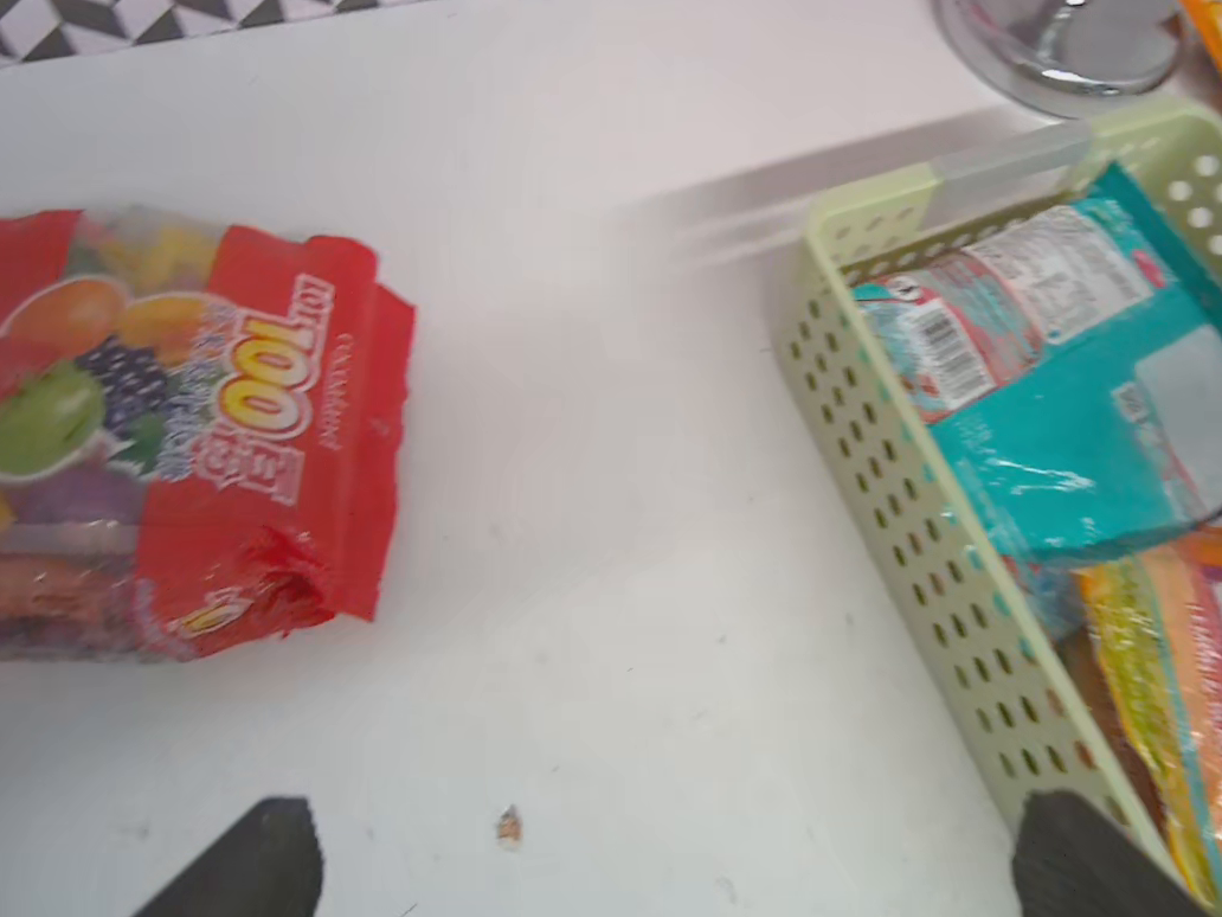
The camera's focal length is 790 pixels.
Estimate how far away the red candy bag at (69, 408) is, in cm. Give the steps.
Physical span ≈ 14.9 cm
Opposite edges: (34, 656), (97, 213)
Apparent span = sqrt((97 - 34)^2 + (656 - 213)^2) = 447 px
Distance = focal length * physical span / apparent span = 790 * 14.9 / 447 = 26.3 cm
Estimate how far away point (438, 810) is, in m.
0.271
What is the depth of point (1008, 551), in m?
0.278
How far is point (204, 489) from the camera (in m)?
0.249
